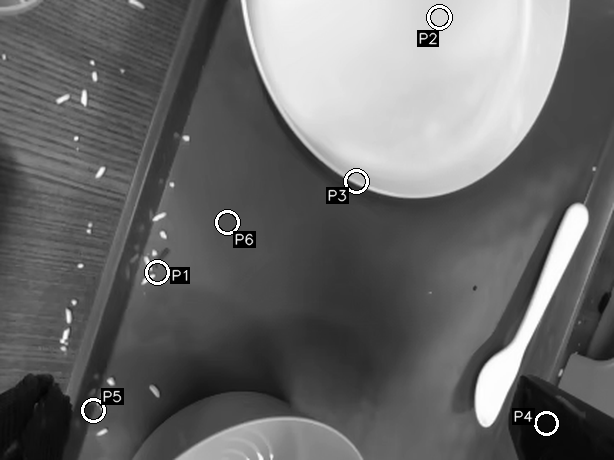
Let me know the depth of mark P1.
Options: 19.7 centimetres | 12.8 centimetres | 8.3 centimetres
19.7 centimetres
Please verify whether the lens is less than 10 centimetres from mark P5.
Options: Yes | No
No
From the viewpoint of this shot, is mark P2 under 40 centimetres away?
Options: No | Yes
Yes
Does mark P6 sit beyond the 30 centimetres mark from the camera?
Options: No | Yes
No
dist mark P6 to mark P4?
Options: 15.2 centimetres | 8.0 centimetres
15.2 centimetres
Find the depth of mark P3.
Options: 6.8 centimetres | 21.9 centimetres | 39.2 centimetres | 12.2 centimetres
21.9 centimetres
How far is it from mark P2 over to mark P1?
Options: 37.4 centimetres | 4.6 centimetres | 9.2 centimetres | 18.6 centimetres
18.6 centimetres
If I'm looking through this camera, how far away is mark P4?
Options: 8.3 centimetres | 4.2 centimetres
8.3 centimetres
